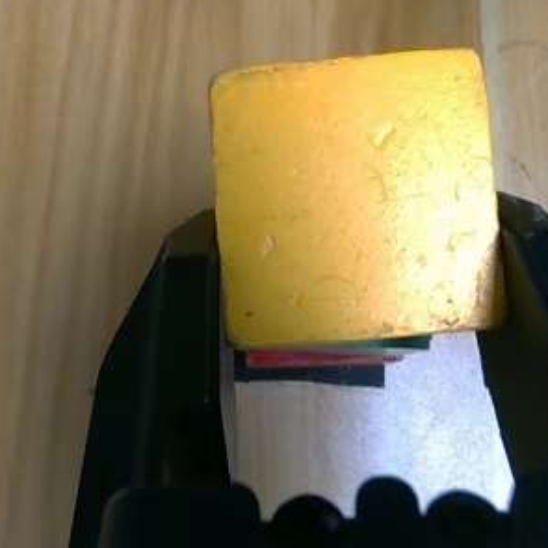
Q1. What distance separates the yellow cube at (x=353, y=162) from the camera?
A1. 107 mm or so.

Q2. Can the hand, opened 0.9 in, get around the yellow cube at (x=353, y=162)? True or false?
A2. False.

